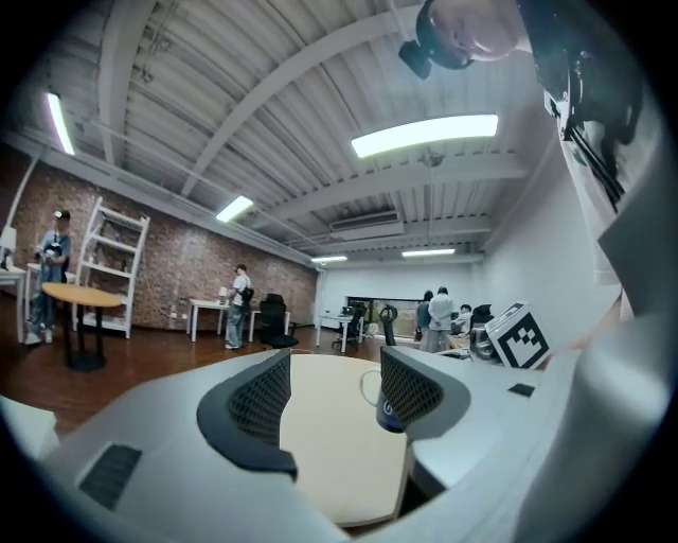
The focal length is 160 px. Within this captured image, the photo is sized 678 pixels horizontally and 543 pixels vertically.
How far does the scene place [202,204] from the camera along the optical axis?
307.4 cm

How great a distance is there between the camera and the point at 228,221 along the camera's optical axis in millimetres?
3285

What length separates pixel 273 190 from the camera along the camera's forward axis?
284.0 centimetres

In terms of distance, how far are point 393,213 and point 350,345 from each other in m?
3.69

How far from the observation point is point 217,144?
1.39 metres

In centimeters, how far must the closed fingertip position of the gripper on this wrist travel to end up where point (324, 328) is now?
688.6

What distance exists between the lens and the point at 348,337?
4.24m

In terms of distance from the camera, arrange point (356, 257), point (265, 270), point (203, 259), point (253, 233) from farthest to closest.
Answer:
1. point (356, 257)
2. point (265, 270)
3. point (253, 233)
4. point (203, 259)

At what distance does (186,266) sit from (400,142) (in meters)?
4.45

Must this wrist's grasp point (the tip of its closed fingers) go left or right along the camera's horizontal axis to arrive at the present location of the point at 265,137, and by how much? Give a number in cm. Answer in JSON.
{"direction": "left", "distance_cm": 95.9}

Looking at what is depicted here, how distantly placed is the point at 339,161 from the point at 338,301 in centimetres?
534.2

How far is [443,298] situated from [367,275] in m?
3.44

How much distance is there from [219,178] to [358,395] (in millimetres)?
3696

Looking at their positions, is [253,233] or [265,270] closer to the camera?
[253,233]

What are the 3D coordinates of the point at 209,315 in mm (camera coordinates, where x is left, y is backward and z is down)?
(3163, -3279, 1150)

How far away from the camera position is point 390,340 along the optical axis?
4.575 feet

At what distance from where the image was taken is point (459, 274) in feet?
14.76

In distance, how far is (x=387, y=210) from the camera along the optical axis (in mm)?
3246

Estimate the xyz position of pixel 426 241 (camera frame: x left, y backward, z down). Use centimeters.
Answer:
(-275.0, -452.8, -86.0)

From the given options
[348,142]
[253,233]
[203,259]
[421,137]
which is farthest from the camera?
[253,233]

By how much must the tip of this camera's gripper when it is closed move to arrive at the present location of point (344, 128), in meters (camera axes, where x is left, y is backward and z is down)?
(-0.086, -1.449, -1.736)

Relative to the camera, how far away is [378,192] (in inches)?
87.13

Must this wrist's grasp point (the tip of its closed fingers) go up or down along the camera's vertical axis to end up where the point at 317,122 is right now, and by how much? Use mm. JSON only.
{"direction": "up", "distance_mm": 1779}

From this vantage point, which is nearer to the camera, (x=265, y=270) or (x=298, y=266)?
(x=265, y=270)

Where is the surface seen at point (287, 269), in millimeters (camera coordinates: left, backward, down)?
(1807, -5720, 27)

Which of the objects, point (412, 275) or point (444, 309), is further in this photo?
point (412, 275)

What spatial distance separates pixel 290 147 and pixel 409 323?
607.3 cm
